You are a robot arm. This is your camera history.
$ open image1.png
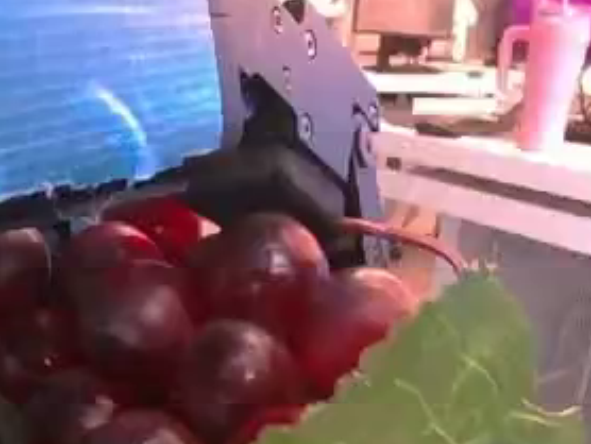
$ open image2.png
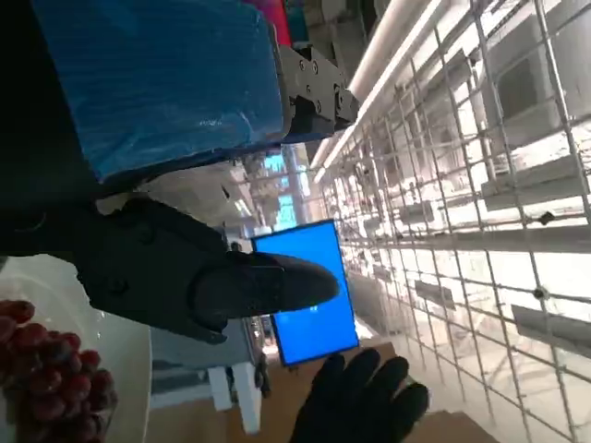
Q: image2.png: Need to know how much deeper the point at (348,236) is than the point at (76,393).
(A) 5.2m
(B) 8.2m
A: A
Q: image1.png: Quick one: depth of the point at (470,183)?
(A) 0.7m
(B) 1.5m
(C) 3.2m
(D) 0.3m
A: B
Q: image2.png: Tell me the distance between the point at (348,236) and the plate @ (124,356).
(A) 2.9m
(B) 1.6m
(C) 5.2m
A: C
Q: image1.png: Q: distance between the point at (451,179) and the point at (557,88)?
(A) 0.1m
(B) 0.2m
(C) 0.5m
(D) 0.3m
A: B
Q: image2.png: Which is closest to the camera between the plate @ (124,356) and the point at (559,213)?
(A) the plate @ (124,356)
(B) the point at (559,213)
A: A
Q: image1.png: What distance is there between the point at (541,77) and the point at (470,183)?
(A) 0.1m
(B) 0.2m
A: B
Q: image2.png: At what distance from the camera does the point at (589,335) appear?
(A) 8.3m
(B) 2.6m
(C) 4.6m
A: B
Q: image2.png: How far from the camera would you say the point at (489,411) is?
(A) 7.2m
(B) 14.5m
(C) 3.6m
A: C
